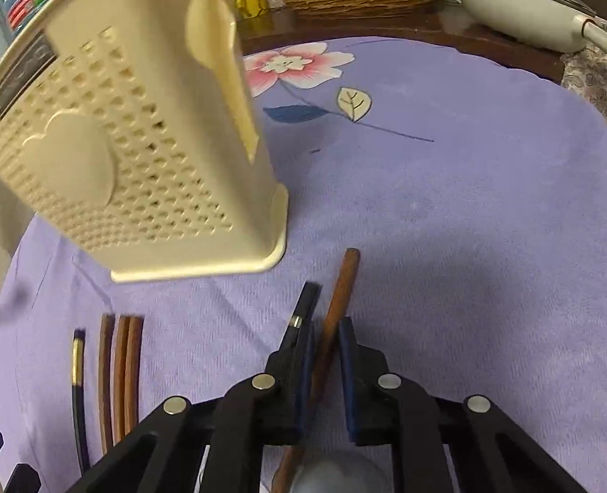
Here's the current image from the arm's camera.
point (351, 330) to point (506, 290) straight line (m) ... 0.08
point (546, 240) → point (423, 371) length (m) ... 0.10
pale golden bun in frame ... no
